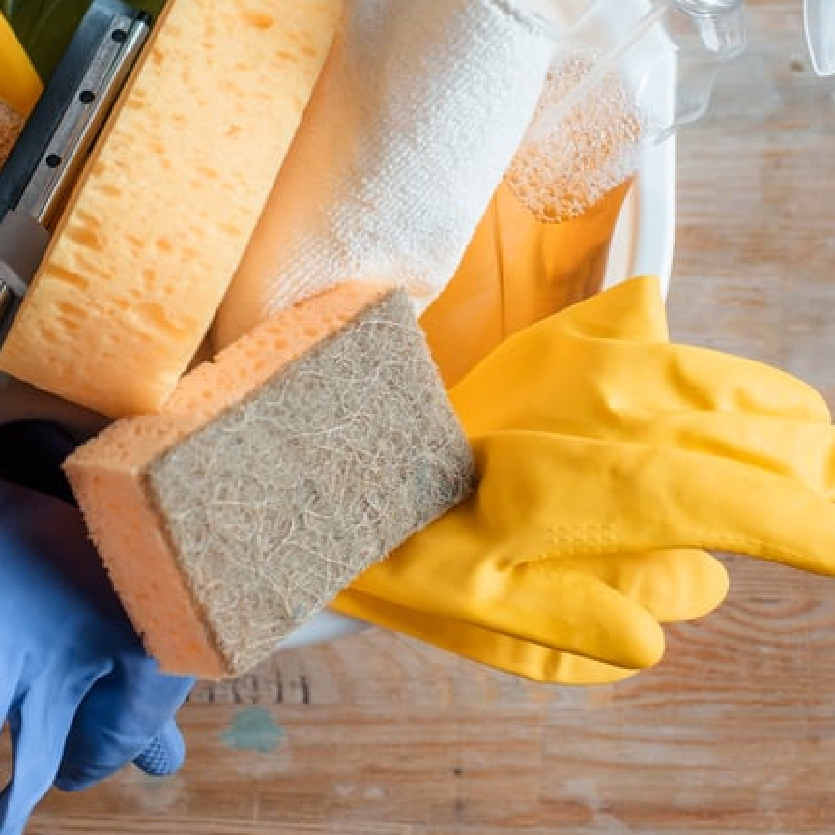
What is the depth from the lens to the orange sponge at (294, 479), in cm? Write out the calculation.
Edge pixels: (114, 590), (437, 368)
True span parallel to the image plane ≈ 9.3 cm
Span in the image = √((437 − 114)² + (590 − 368)²) = 392 px
Focal length ≈ 1730 px
Distance = focal length × true span / span in the image = 1730 × 9.3 / 392 = 41.0 cm
